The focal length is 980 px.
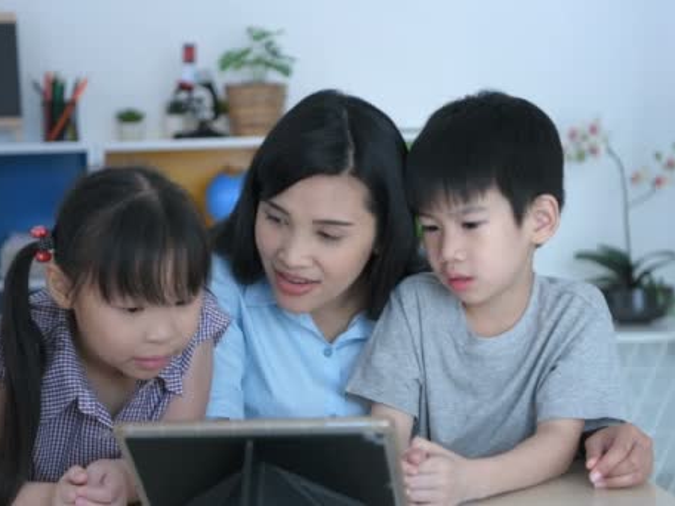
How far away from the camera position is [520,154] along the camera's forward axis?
1.26 metres

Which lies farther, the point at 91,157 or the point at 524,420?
the point at 91,157

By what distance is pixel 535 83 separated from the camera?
10.6 feet

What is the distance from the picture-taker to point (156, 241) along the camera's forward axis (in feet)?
3.51

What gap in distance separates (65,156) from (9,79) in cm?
32

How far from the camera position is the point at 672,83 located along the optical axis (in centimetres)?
328

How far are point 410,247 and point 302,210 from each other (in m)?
0.20

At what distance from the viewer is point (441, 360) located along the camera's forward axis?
1.28 metres

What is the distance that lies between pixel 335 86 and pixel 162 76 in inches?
21.7

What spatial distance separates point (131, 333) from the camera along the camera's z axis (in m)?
1.07

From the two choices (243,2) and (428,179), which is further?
(243,2)

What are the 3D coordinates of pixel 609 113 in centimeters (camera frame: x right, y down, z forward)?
(91, -47, 326)

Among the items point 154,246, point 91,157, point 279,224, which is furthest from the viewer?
point 91,157

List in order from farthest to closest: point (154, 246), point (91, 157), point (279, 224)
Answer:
point (91, 157) > point (279, 224) > point (154, 246)

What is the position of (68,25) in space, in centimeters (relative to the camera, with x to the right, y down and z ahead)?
(-83, -70, 301)

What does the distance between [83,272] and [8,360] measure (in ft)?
0.44

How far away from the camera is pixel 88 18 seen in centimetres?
302

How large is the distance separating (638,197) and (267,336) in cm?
219

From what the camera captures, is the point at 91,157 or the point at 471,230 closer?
the point at 471,230

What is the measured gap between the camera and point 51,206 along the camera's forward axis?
10.3 feet

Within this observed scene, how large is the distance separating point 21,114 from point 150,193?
1986 millimetres

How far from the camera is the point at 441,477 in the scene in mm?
1023

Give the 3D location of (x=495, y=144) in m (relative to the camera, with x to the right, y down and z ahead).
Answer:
(0.20, -0.14, 1.25)
